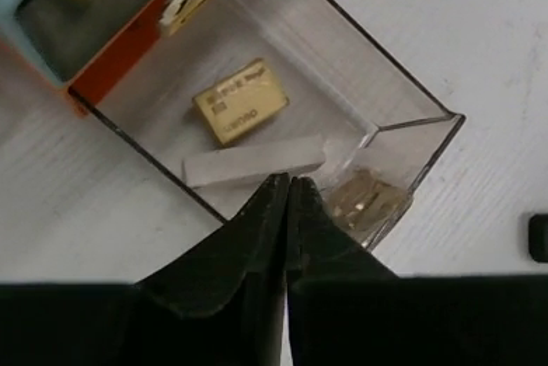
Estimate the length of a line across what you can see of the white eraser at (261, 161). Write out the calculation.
Real span ~ 5.9 cm
Edges: (183, 173), (323, 153)
Span in the image = sqrt((323 - 183)**2 + (173 - 153)**2) = 141 px
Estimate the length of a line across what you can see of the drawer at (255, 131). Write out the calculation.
Real span ~ 11.1 cm
Edges: (189, 204), (354, 23)
Span in the image = sqrt((354 - 189)**2 + (204 - 23)**2) = 245 px
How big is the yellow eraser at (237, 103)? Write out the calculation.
Real span ~ 3.2 cm
Edges: (208, 122), (277, 80)
Span in the image = sqrt((277 - 208)**2 + (122 - 80)**2) = 81 px
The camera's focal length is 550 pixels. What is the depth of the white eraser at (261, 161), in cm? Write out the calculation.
Depth = focal length * real span / span in the image = 550 * 5.9 / 141 = 23.0 cm
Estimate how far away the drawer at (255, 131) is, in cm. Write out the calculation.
Depth = focal length * real span / span in the image = 550 * 11.1 / 245 = 24.9 cm
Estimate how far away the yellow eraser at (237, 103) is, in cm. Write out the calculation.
Depth = focal length * real span / span in the image = 550 * 3.2 / 81 = 21.7 cm
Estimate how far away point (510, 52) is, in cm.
28.1
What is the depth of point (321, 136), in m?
0.246
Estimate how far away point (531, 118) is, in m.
0.281
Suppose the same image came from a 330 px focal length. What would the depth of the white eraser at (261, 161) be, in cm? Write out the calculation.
Depth = focal length * real span / span in the image = 330 * 5.9 / 141 = 13.8 cm
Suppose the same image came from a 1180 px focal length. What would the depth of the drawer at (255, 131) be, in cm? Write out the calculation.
Depth = focal length * real span / span in the image = 1180 * 11.1 / 245 = 53.5 cm
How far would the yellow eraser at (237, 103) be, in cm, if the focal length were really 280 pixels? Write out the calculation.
Depth = focal length * real span / span in the image = 280 * 3.2 / 81 = 11.1 cm
